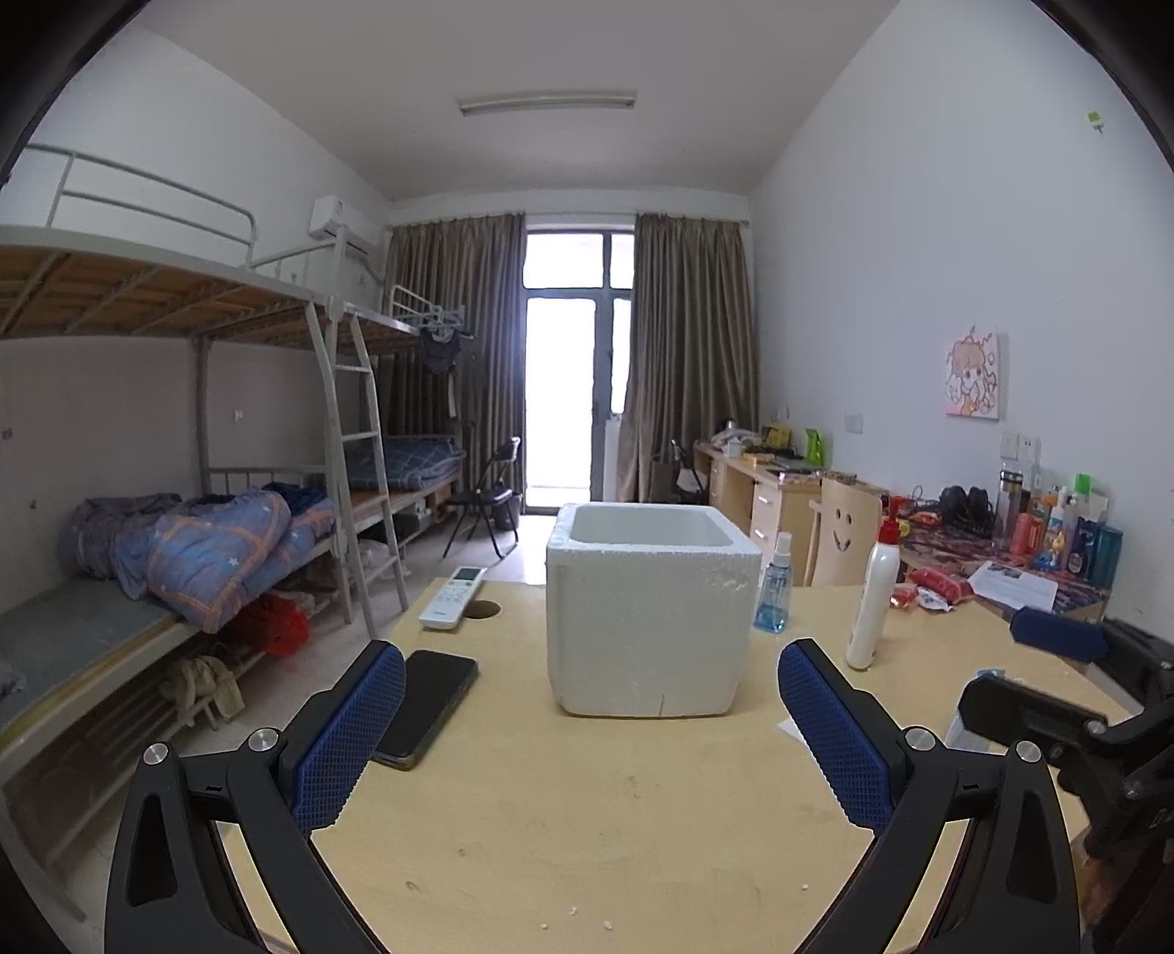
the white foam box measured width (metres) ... 0.168
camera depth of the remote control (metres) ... 0.538
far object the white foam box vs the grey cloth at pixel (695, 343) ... grey cloth
